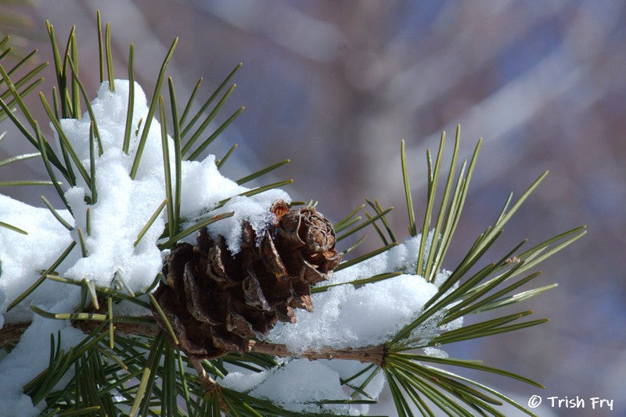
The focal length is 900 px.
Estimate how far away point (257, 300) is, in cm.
21.4
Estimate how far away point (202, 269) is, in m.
0.221
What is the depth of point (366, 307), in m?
0.246
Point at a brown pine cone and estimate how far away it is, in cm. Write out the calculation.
Position in the image: (245, 282)
Opposite edges: (162, 327), (334, 231)
Apparent span = √((334 - 162)² + (327 - 231)²) = 197 px
Actual span ≈ 4.8 cm
Depth = focal length × actual span / apparent span = 900 × 4.8 / 197 = 21.9 cm
